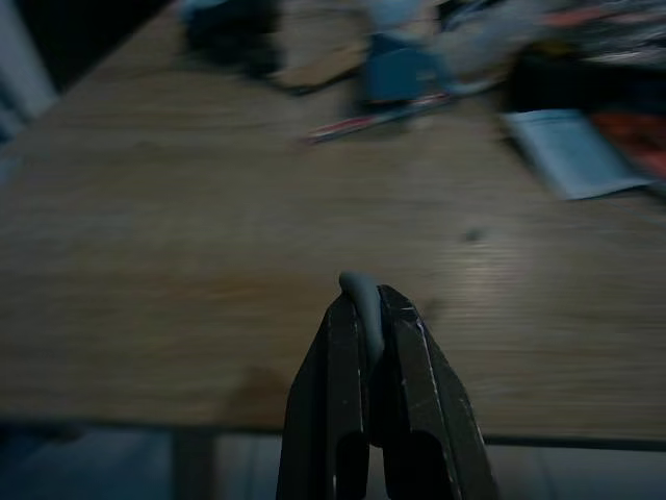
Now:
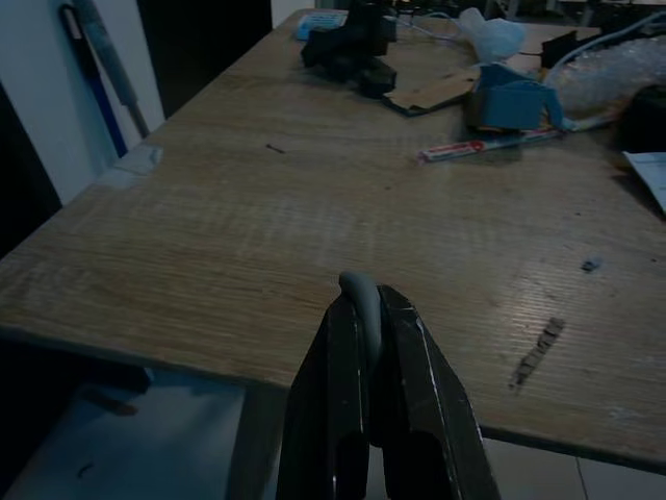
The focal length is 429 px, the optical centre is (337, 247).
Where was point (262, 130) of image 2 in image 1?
[138, 127]
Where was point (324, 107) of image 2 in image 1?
[208, 94]
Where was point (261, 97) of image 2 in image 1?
[139, 89]
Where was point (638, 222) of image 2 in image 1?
[520, 184]
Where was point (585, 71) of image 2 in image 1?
[471, 32]
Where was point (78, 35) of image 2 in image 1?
out of view
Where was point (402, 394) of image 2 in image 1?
on the gripper
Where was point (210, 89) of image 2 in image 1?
[81, 84]
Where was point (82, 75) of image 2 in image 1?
out of view
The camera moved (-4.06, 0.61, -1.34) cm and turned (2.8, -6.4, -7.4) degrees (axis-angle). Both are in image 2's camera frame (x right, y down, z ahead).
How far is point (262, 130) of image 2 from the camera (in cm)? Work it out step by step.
Same point in image 1: (138, 127)
Lens distortion: small
Without the rotation = (138, 127) rotated by (-2.8, 6.4, 7.4) degrees = (210, 134)
Parallax in x = 210 - 262 = -52 px
Pixels from centre = 210 - 337 = -127 px
Depth = (focal length * move right - pixels from centre * move ahead) / parallax = (429 * (-4.06) - (-127) * (-1.34)) / (-52) = (-1741.74 - 170.18) / (-52) = -1911.92 / (-52) = 36.8 cm
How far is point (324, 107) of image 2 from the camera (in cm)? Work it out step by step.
Same point in image 1: (208, 94)
Lens distortion: small
Without the rotation = (208, 94) rotated by (-2.8, 6.4, 7.4) degrees = (279, 109)
Parallax in x = 279 - 324 = -45 px
Pixels from centre = 279 - 337 = -58 px
Depth = (focal length * move right - pixels from centre * move ahead) / parallax = (429 * (-4.06) - (-58) * (-1.34)) / (-45) = (-1741.74 - 77.72) / (-45) = -1819.46 / (-45) = 40.4 cm
